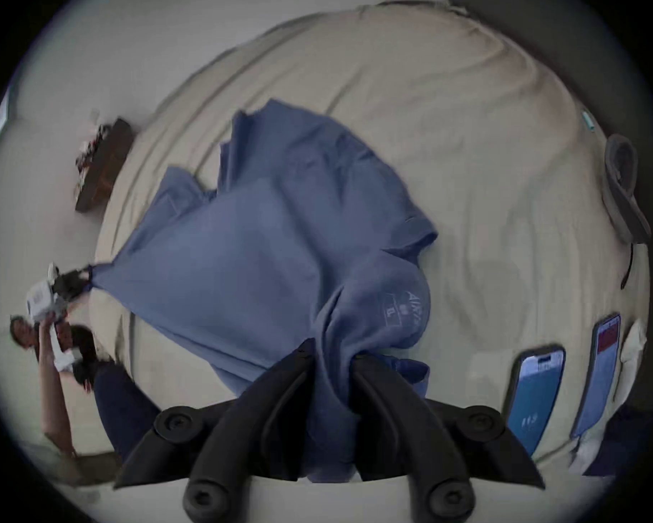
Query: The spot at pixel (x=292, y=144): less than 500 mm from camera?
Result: Yep.
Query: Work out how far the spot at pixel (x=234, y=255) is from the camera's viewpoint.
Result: Approximately 209 mm.
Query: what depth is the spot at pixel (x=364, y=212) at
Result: Approximately 171 mm.
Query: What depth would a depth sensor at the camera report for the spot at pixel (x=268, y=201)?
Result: Approximately 204 mm.
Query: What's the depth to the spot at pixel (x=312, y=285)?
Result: Approximately 169 mm.
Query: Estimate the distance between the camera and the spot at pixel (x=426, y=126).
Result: Approximately 190 mm.
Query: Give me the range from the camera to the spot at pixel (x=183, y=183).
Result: Approximately 289 mm.
